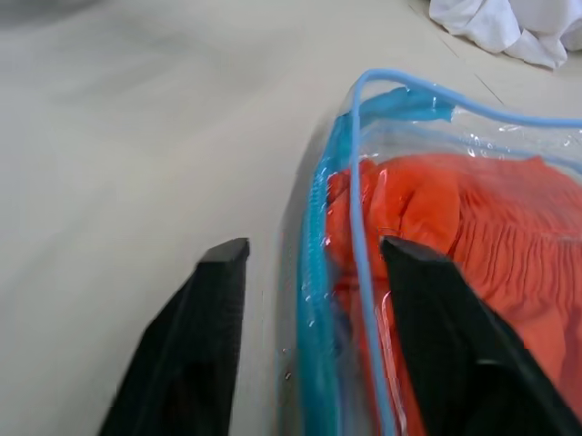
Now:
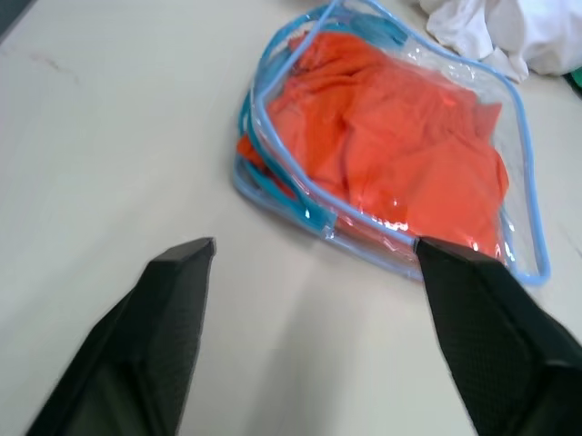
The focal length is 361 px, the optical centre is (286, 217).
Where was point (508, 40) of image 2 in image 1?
[540, 21]
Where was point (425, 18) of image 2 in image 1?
[425, 2]
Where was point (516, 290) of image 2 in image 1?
on the gripper
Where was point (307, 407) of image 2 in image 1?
out of view
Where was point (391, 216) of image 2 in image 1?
hidden
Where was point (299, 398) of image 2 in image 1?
out of view
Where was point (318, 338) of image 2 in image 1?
out of view
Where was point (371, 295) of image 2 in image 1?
out of view
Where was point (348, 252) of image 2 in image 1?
out of view
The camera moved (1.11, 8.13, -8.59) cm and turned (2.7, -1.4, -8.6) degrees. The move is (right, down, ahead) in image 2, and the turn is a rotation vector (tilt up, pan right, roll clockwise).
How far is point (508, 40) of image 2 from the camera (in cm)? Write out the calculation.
Same point in image 1: (540, 21)
Lens distortion: small
With the camera's turn undone = (540, 21) rotated by (-2.7, 1.4, 8.6) degrees = (573, 79)
Parallax in x = 573 − 508 = 65 px
Pixels from centre = 573 − 286 = 287 px
Depth = (focal length × move right − pixels from centre × move ahead) ÷ parallax = (361 × 1.11 − 287 × (-8.59)) ÷ 65 = (400.71 − (-2465.33)) ÷ 65 = 2866.04 ÷ 65 = 44.1 cm
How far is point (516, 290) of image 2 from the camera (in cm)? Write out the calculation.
Same point in image 1: it moves with the camera, so can't triangulate
Estimated depth ≈ 6.6 cm
